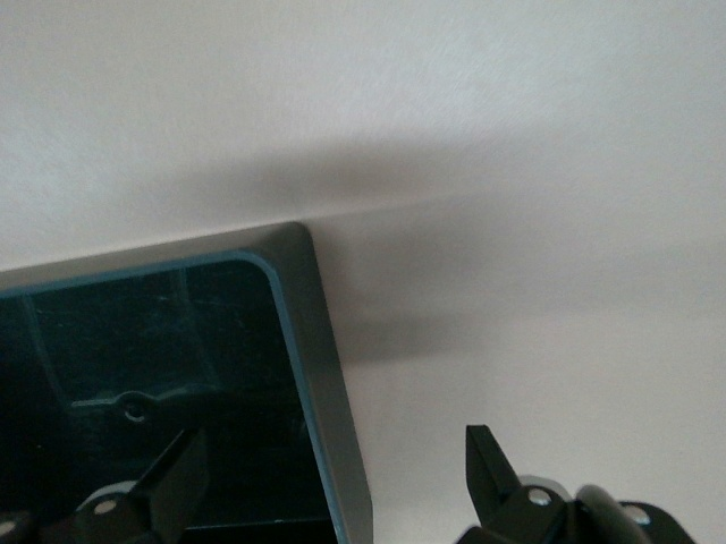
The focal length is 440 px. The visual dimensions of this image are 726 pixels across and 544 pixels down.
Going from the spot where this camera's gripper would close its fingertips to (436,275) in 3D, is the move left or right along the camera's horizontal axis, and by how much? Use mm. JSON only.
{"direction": "right", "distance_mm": 53}

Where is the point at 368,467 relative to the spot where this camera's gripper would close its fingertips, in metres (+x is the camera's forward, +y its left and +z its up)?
(0.150, -0.012, -0.079)

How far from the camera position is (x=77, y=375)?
30.5 centimetres

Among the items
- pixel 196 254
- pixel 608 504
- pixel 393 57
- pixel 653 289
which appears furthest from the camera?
pixel 653 289

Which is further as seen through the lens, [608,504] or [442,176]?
[442,176]

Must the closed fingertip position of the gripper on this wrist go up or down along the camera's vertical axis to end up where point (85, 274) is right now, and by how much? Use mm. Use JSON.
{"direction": "up", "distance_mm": 59}

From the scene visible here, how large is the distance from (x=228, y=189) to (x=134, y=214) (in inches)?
2.49

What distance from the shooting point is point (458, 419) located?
0.968ft

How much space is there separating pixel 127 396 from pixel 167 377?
0.116ft

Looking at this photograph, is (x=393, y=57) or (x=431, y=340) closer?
(x=393, y=57)

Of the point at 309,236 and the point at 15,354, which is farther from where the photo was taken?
the point at 15,354

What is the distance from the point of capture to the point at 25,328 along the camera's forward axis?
0.296 meters

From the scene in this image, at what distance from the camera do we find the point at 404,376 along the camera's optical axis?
28.8 cm

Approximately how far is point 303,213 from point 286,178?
2.2 centimetres

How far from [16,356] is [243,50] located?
0.261m

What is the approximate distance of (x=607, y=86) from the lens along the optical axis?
0.225 meters

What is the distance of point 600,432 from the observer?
28.9 centimetres

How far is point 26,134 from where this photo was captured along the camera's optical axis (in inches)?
10.15

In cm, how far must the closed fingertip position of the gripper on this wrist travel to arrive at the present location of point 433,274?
12.8

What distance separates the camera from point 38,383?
1.015 ft

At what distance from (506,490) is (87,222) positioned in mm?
278

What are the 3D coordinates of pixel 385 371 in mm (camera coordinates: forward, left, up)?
(288, -13, -64)

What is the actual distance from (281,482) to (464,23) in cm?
31.8

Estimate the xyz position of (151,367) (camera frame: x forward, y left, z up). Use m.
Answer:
(0.299, 0.147, -0.064)

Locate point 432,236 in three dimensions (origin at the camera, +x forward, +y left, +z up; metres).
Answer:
(0.257, -0.039, 0.022)

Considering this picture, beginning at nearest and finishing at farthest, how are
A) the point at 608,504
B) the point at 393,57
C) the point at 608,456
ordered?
the point at 608,504 → the point at 393,57 → the point at 608,456

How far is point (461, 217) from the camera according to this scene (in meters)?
0.252
